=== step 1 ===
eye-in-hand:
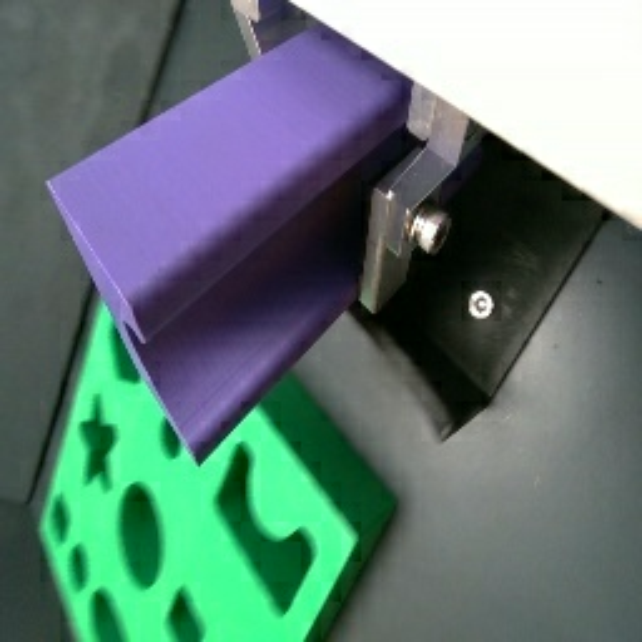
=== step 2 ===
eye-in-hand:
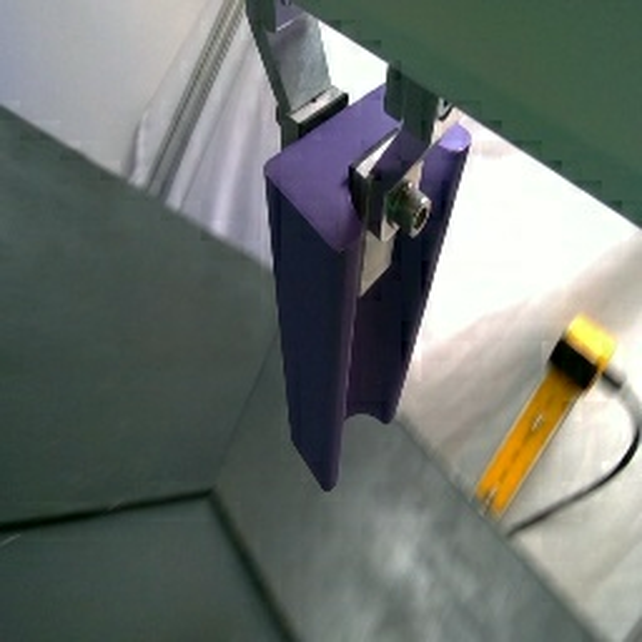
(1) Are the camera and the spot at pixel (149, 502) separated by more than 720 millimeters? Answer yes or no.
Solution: No.
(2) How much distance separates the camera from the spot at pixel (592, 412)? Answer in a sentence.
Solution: It's about 445 millimeters away.
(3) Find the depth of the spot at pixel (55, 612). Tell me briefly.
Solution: 235 millimeters, roughly.
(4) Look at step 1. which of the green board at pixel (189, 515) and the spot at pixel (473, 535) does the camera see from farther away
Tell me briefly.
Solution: the green board at pixel (189, 515)
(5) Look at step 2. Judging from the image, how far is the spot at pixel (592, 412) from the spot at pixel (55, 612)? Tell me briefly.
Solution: Estimated: 523 millimeters.
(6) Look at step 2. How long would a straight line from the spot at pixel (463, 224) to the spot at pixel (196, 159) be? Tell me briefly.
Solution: Straight line: 544 millimeters.
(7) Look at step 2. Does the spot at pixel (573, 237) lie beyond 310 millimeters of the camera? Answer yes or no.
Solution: Yes.
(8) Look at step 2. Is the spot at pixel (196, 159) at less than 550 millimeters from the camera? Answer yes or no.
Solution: No.
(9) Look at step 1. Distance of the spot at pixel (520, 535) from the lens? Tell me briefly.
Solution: Roughly 181 millimeters from the viewpoint.
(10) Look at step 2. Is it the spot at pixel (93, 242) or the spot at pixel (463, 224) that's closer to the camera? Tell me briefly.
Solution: The spot at pixel (93, 242), I think.
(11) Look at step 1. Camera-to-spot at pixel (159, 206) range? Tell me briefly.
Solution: Estimated at 91 millimeters.
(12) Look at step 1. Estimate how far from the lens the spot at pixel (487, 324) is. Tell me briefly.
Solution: Depth: 184 millimeters.
